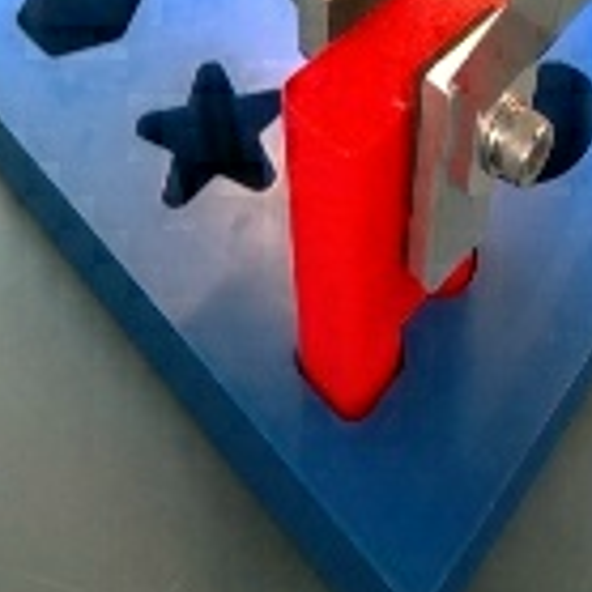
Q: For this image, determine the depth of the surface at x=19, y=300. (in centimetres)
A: 24.4 centimetres.
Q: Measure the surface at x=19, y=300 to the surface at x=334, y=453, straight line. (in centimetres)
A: It comes to 14.1 centimetres.
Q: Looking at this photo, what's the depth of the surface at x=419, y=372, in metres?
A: Roughly 0.162 metres.
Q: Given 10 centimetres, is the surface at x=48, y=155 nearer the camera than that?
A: no
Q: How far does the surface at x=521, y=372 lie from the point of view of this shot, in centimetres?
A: 16.0 centimetres from the camera.
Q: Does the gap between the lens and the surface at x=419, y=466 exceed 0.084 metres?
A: yes
